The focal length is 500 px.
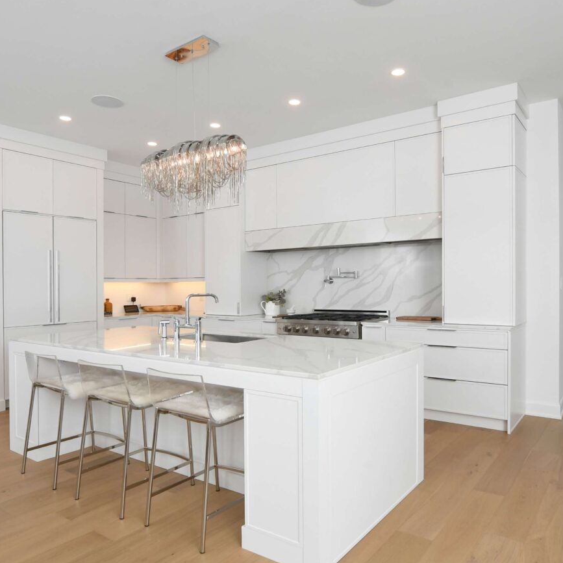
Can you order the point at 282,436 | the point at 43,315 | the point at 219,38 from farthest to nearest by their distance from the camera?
1. the point at 43,315
2. the point at 219,38
3. the point at 282,436

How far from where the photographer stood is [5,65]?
11.6 ft

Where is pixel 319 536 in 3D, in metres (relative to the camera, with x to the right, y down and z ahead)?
(0.15, 1.03, 1.99)

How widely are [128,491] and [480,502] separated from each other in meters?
1.96

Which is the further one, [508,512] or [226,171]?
[226,171]

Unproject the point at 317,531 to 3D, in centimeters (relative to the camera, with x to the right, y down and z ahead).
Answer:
(15, 101, 199)

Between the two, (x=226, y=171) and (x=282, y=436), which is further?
(x=226, y=171)

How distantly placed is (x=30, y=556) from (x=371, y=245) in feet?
13.3

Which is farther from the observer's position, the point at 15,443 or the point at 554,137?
the point at 554,137

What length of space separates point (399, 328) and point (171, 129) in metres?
2.92

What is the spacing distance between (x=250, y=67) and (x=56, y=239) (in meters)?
2.89

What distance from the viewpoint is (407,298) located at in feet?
16.9

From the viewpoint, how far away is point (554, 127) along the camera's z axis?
14.3ft

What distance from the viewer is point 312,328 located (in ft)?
15.9

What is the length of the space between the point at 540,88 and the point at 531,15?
4.14 ft

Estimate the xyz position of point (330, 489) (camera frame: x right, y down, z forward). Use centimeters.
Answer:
(20, 86, 205)

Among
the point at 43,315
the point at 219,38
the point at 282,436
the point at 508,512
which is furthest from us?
the point at 43,315

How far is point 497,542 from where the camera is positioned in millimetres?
2280

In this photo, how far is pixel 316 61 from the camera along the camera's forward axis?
355 centimetres

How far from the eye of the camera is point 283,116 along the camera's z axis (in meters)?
4.68

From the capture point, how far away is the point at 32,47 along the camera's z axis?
129 inches

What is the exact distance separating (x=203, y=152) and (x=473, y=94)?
7.89ft

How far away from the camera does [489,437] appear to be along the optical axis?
382 centimetres
